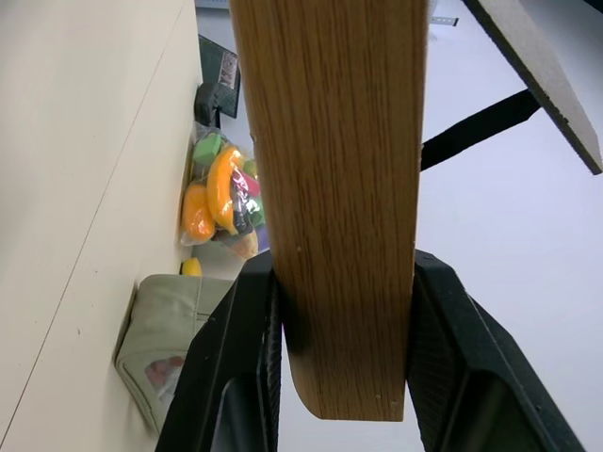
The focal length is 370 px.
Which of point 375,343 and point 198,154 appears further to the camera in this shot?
point 198,154

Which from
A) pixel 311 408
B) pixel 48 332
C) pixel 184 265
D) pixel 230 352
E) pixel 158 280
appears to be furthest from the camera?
pixel 184 265

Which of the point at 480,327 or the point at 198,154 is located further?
the point at 198,154

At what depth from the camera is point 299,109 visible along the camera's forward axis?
62 millimetres

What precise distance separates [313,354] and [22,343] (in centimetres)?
23.1

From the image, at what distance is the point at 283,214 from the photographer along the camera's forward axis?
0.070 meters

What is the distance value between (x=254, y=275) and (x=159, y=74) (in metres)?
0.481

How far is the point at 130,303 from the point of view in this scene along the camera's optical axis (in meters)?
0.419

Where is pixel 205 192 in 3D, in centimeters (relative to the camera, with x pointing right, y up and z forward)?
(-13.8, 4.9, 56.9)

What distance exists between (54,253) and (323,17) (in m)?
0.274

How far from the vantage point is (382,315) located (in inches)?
3.01

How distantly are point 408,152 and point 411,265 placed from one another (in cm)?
2.2

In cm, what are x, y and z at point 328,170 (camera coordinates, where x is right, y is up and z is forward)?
(0.6, 1.0, 6.6)

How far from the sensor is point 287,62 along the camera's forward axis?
60mm

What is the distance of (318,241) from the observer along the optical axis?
0.232 feet

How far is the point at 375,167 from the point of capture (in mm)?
64

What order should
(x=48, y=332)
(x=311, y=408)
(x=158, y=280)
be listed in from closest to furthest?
(x=311, y=408) < (x=48, y=332) < (x=158, y=280)

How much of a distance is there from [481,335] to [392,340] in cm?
2.2

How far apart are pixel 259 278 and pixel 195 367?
0.022 meters

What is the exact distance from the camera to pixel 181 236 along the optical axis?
1.899ft

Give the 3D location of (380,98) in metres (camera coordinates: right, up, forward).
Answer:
(0.014, 0.021, 0.060)

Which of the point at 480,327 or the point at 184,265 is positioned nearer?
the point at 480,327

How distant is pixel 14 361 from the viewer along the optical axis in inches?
8.74
